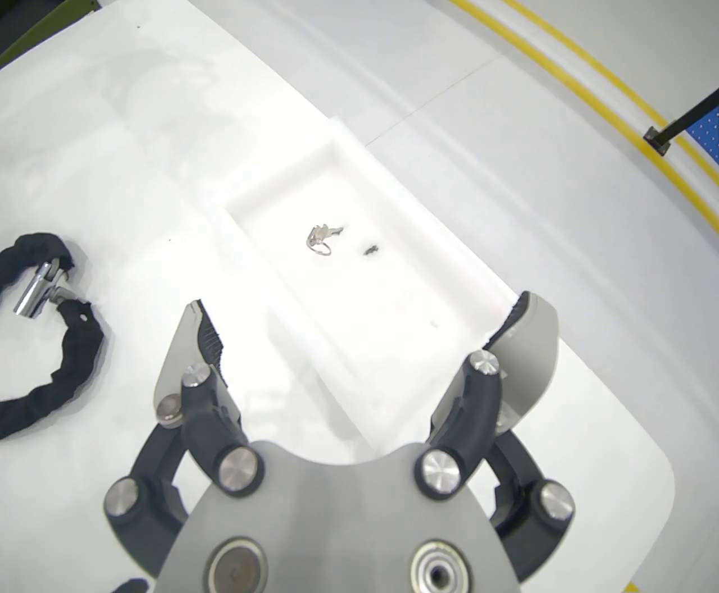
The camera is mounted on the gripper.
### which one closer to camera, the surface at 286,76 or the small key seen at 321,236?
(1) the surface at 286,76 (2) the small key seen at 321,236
2

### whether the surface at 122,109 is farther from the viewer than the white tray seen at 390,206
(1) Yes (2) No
1

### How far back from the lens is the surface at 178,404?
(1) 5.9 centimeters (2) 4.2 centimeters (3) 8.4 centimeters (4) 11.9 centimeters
3

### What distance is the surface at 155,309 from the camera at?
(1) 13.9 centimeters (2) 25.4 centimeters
2

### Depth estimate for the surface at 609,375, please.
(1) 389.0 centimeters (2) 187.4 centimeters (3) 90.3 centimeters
3

